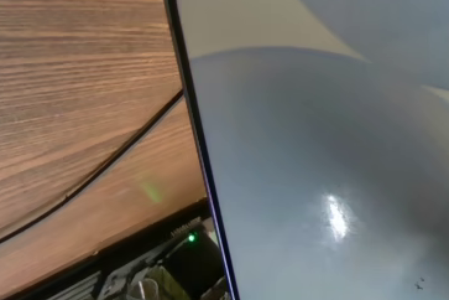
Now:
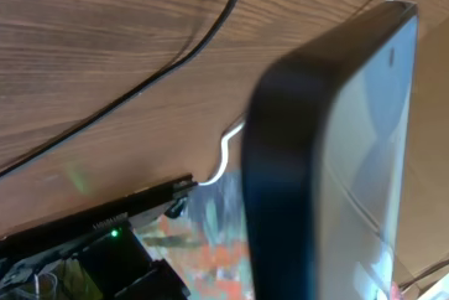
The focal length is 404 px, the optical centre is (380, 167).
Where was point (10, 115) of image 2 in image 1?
[69, 134]
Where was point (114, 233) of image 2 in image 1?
[191, 238]
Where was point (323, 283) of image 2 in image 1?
moved
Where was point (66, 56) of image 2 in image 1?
[105, 64]
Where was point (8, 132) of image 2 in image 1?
[71, 150]
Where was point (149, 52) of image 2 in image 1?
hidden
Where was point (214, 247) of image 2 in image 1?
hidden
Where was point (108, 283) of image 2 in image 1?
[192, 286]
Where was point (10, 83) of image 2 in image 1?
[60, 100]
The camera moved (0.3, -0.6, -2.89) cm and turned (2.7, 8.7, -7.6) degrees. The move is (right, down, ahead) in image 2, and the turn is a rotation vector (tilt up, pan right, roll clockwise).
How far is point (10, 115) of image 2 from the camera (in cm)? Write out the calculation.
Match in image 1: (69, 134)
Lens distortion: too large to triangulate
Estimated depth ≈ 24.9 cm
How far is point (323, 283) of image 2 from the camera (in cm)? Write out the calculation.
Match in image 1: it moved, so can't triangulate
Estimated depth ≈ 5.8 cm
